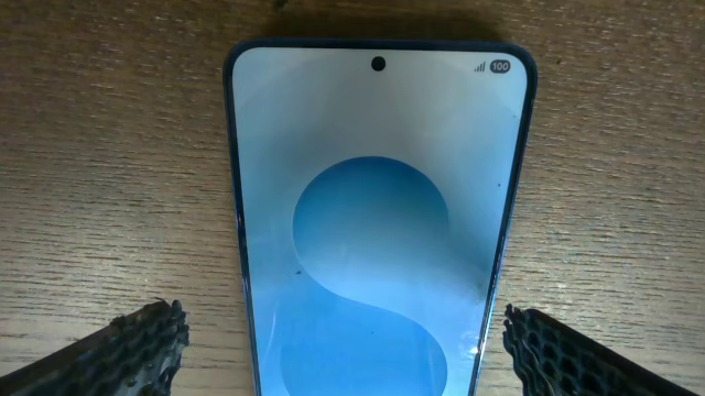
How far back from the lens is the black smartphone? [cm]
Estimated at 9.8 cm.

